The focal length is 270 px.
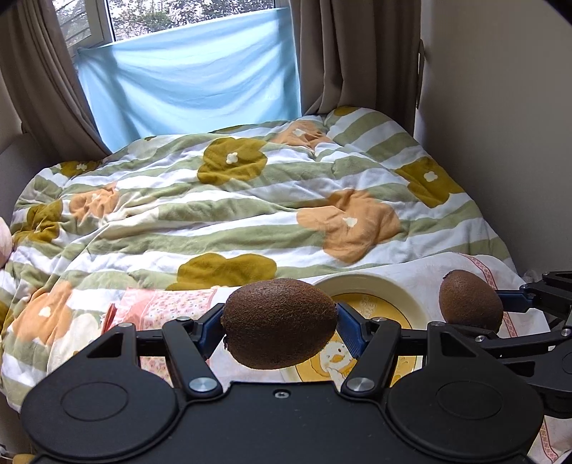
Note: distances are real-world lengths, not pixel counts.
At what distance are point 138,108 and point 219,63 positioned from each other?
51.1 cm

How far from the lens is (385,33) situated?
2.815 feet

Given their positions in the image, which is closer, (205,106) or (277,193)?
(277,193)

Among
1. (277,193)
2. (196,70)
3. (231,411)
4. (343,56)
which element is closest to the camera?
(231,411)

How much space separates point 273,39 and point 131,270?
1226 mm

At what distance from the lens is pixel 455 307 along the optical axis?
16.4cm

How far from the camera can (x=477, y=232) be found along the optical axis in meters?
0.59

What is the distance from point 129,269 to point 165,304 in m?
0.39

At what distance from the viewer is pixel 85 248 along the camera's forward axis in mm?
749

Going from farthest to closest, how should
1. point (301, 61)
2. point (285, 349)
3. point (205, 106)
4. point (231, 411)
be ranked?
point (205, 106) > point (301, 61) > point (285, 349) > point (231, 411)

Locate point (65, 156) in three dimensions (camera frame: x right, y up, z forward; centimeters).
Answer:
(-123.0, 52.6, 107.7)

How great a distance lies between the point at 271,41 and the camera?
40.94 inches

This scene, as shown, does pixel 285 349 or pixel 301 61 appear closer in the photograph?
pixel 285 349

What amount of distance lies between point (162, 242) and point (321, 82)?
948 mm

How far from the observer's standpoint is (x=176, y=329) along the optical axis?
0.10 meters

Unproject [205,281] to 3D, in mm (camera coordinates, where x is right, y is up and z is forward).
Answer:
(-188, -81, 641)

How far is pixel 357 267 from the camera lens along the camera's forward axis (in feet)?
2.05

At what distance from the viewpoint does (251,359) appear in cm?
12.5

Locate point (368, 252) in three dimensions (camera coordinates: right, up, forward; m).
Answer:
(0.222, -0.010, 0.662)

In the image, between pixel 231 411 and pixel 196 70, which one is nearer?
pixel 231 411

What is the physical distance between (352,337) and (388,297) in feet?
0.88

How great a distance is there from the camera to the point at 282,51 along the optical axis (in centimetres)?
108.6

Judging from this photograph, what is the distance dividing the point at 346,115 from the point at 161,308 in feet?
3.41
